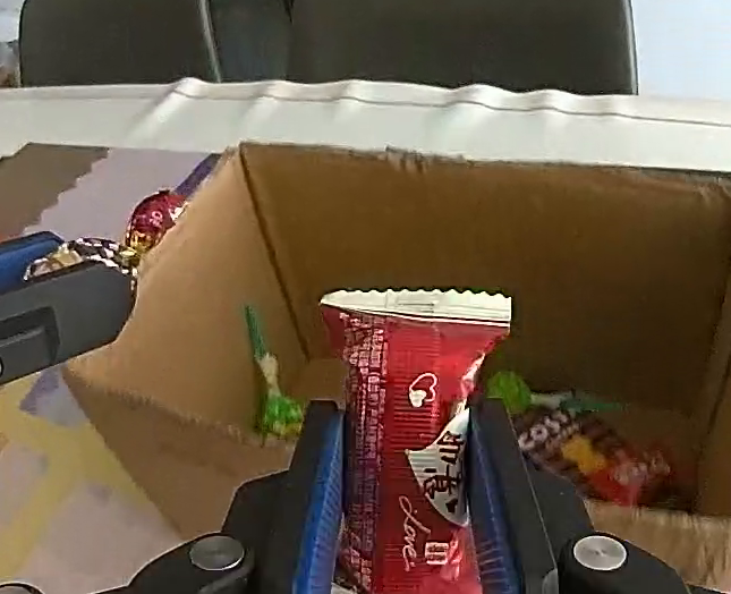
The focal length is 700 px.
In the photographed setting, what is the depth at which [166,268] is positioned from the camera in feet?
0.889

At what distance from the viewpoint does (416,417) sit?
0.352 ft

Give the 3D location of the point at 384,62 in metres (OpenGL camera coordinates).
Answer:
(0.018, 0.235, -0.678)

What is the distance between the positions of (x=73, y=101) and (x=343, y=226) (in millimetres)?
634

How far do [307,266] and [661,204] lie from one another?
0.172m

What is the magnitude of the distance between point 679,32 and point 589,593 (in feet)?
4.438

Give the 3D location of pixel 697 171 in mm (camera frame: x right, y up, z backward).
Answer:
(255, 93, -489)

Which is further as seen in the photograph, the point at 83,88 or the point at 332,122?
the point at 83,88

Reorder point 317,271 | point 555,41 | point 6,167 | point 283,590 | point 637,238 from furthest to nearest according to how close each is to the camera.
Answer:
point 6,167
point 555,41
point 317,271
point 637,238
point 283,590

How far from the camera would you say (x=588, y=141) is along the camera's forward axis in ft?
1.768

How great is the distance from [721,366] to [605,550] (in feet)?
0.734

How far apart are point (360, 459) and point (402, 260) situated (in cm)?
21.4

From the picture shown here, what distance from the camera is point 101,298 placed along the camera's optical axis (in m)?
0.137

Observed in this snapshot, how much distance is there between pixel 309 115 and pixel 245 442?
0.498 meters

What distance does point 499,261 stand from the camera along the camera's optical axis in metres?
0.294

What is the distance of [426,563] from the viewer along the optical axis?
104mm

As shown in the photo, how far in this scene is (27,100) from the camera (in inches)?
33.07

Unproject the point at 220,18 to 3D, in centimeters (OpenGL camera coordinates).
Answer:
(-39.1, 72.6, -171.4)

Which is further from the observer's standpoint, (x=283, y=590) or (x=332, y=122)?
(x=332, y=122)

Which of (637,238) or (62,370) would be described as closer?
(62,370)

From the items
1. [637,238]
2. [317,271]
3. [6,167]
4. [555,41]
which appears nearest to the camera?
[637,238]

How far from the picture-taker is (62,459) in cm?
37.8

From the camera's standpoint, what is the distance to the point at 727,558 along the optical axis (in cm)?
14.9
